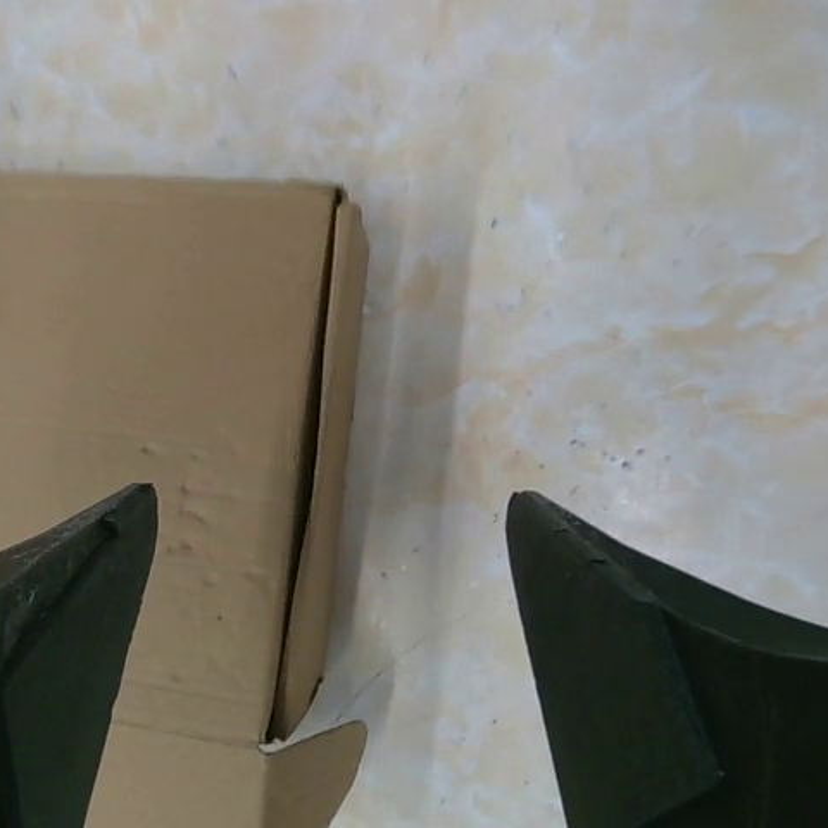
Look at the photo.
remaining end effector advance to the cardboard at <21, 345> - 0.094 metres
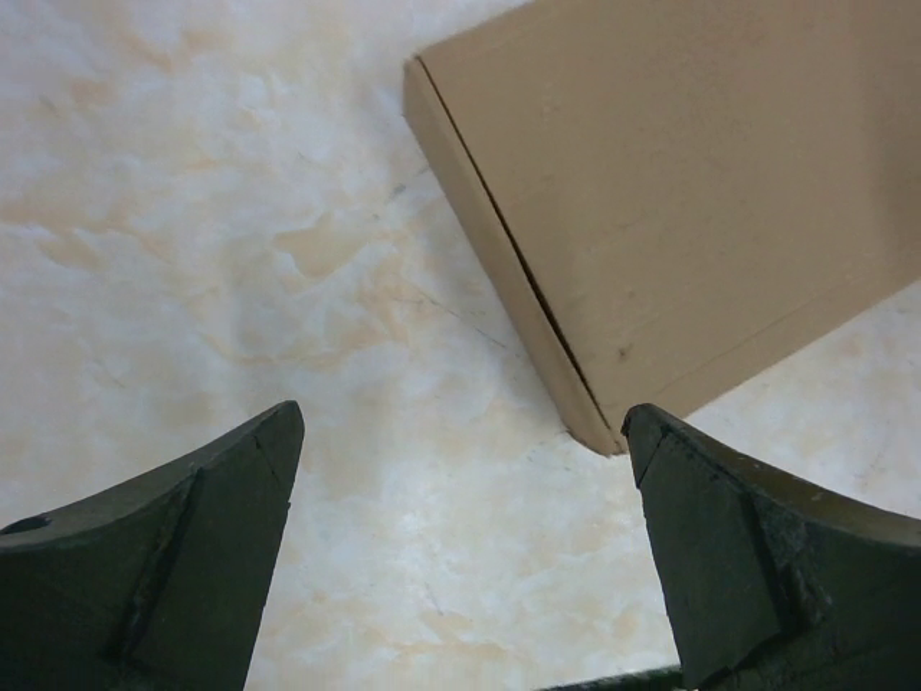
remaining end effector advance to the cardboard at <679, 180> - 0.120 metres
